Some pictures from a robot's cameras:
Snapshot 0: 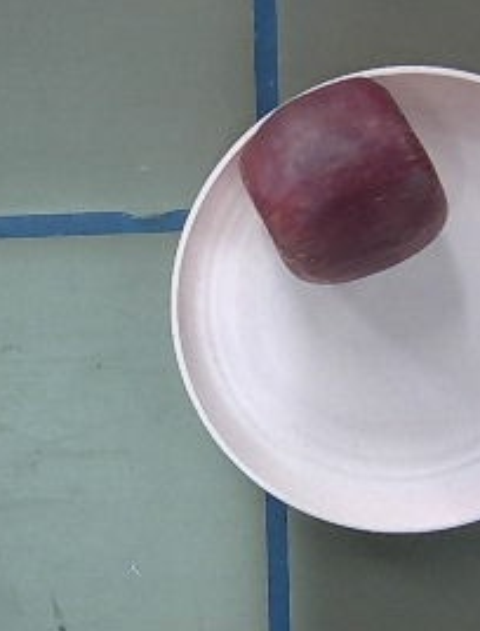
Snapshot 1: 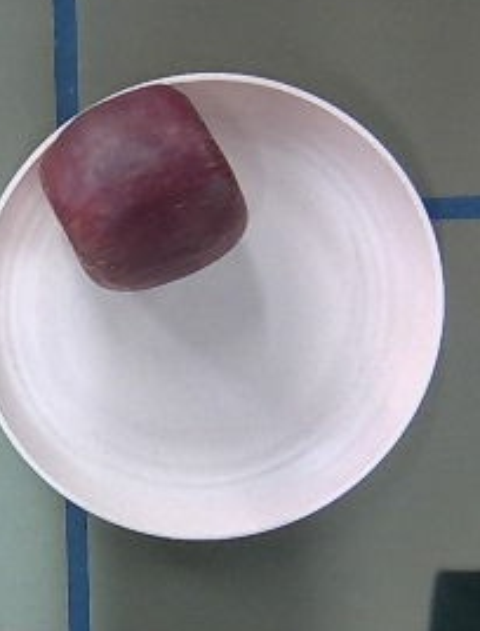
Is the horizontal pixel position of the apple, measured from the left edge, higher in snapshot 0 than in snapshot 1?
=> Yes
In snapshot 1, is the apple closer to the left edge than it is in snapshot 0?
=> Yes
